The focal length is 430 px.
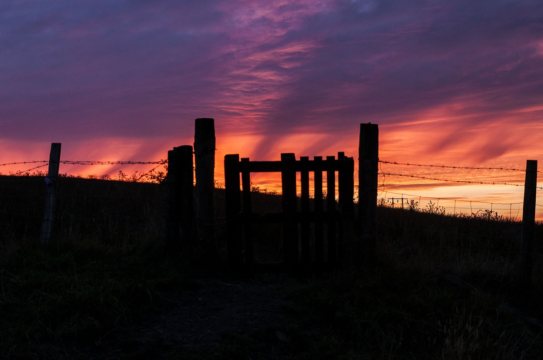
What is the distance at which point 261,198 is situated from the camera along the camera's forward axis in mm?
13602

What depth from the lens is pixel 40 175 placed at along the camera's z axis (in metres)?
15.5

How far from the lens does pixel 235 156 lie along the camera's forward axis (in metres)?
7.43

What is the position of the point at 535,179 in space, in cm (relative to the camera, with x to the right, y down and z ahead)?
(503, -1, 824)

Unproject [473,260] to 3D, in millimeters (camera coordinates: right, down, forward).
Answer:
(4018, 1606, 8602)

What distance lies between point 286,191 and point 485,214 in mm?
9101

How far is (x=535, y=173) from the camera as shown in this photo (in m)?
8.24

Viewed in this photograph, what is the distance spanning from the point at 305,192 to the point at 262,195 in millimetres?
7524

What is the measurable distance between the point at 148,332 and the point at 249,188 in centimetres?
323

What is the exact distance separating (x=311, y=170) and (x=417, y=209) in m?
8.36

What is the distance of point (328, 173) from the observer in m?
7.43

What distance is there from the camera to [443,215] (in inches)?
571

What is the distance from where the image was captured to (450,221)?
13.2m

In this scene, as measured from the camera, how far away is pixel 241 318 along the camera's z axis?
5.19 m

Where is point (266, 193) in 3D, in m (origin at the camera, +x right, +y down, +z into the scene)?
(-0.18, 0.50, 15.70)

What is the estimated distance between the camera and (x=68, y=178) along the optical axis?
15.3 m
